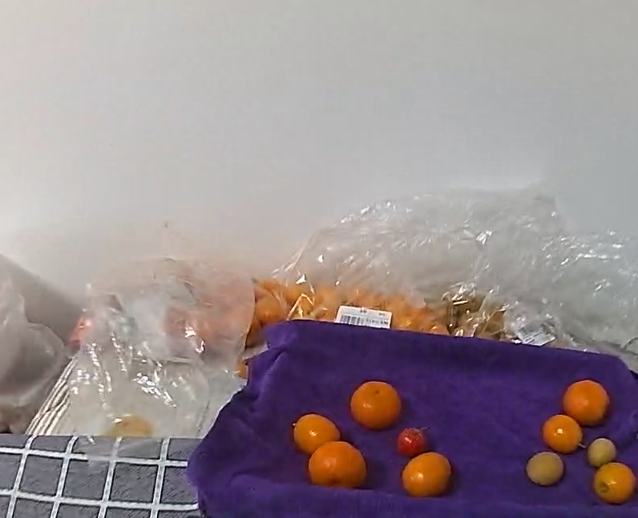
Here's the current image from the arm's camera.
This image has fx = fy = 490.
What distance separates the surface at (209, 453) from the surface at (117, 453)? Give it in centimetres. Answer: About 10.8 cm
Depth of the surface at (187, 106) from the viewer? Give it in centimetres. Answer: About 53.8 cm
Who is nearer to the camera, the surface at (117, 453) or the surface at (184, 86)? Answer: The surface at (117, 453)
How far is the surface at (87, 150) from me, looking through this camera? Give it in centimetres. Answer: About 56.0 cm
Which lies at a shorter distance from the camera: the surface at (209, 453) or the surface at (307, 162)? Answer: The surface at (209, 453)
From this vantage point, how far off is the surface at (255, 241)? Give it in centimetres. Answer: About 59.0 cm
